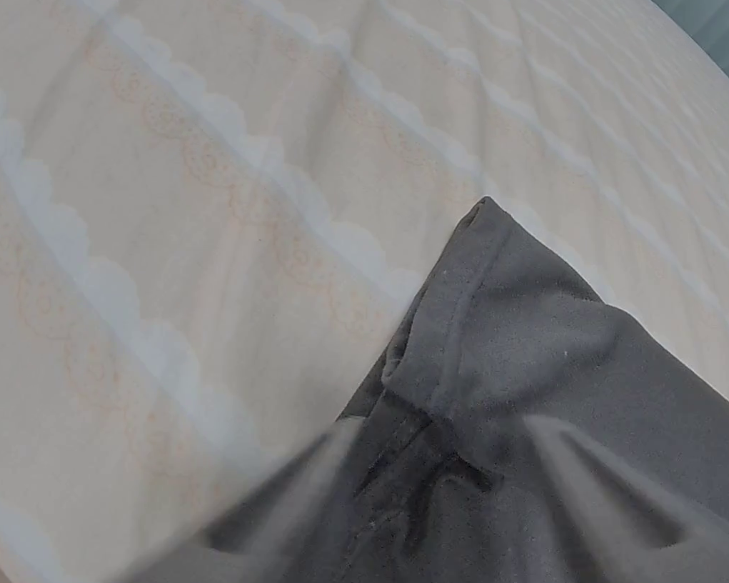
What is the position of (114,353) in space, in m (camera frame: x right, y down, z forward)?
(-0.076, 0.020, 0.105)

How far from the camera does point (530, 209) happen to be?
0.176 m

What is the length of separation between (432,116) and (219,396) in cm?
16.1

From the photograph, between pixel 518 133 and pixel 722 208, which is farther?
pixel 722 208

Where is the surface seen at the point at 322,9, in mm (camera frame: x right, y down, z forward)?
(-33, -167, 187)

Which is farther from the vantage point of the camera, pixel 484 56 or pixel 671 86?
pixel 671 86

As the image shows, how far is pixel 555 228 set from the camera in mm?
175

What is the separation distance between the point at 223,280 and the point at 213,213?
2.5cm

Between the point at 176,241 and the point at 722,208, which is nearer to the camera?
the point at 176,241

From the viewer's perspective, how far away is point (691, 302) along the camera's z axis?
0.616 ft

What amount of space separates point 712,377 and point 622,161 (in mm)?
168

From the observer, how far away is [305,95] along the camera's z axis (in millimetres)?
159

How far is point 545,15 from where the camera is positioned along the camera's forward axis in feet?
0.946

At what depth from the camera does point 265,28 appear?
6.65 inches

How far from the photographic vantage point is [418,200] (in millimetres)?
158

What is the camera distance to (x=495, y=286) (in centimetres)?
13.5

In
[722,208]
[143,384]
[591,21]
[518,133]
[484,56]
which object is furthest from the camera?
[591,21]

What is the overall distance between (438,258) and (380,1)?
7.68 inches

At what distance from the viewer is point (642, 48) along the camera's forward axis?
1.208 feet

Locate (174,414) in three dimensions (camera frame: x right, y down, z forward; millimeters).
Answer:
(-56, 36, 105)

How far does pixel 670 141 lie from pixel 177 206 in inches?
16.09

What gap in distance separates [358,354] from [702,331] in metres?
0.227

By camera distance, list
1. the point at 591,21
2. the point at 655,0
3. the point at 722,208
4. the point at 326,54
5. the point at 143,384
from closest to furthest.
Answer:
the point at 143,384, the point at 326,54, the point at 722,208, the point at 591,21, the point at 655,0
